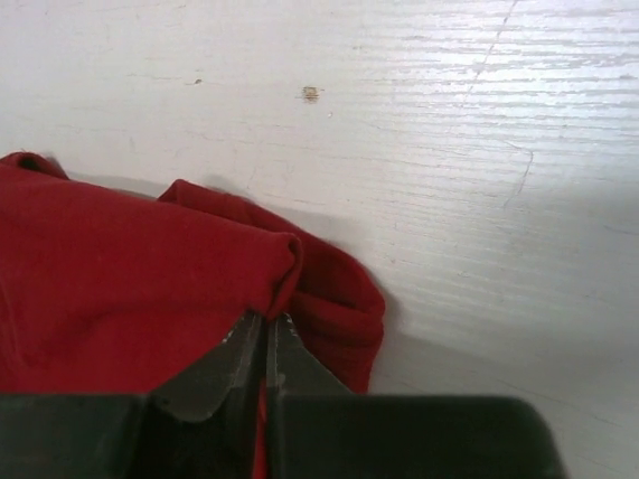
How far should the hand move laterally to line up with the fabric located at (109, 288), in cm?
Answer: 7.8 left
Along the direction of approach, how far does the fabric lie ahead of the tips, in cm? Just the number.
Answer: 4.5
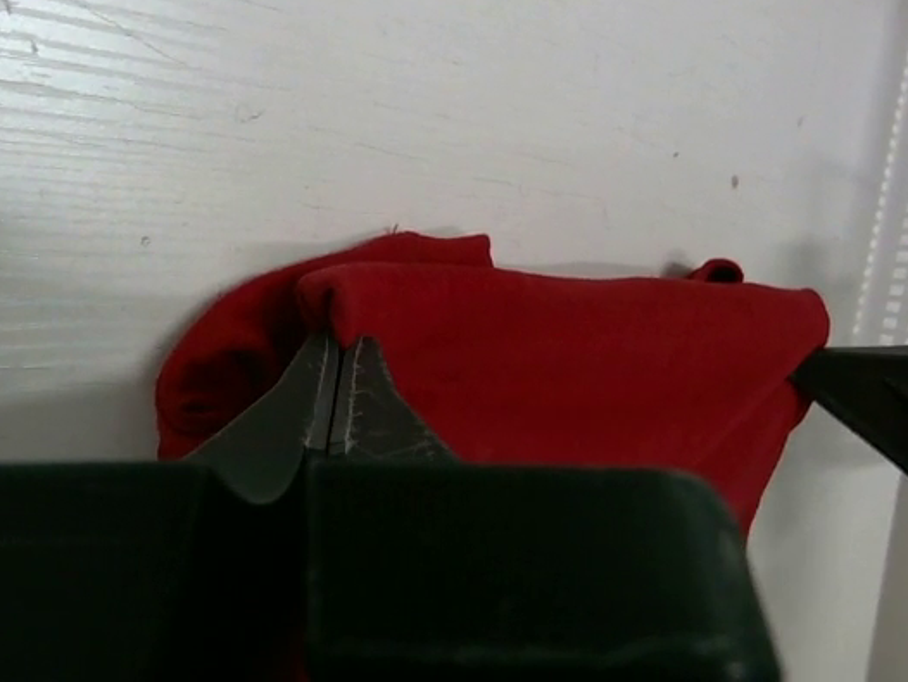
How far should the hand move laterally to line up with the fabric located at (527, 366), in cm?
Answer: 5.0 right
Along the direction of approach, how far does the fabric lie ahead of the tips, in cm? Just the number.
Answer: 2.1
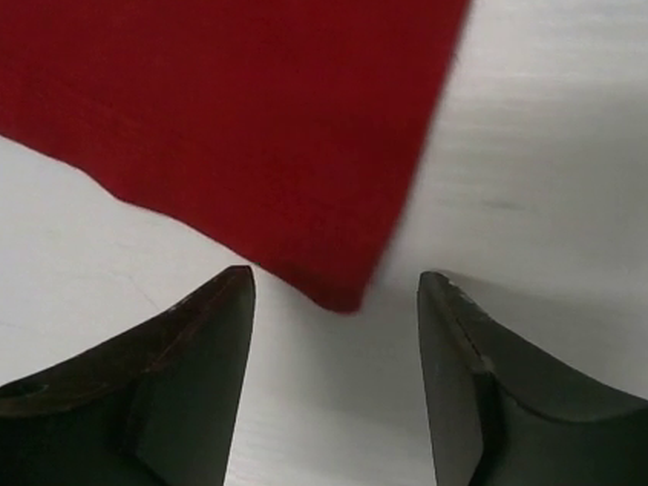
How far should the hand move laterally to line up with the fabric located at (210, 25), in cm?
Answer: 3.0 left
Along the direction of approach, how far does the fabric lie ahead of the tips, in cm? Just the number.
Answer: 4.7
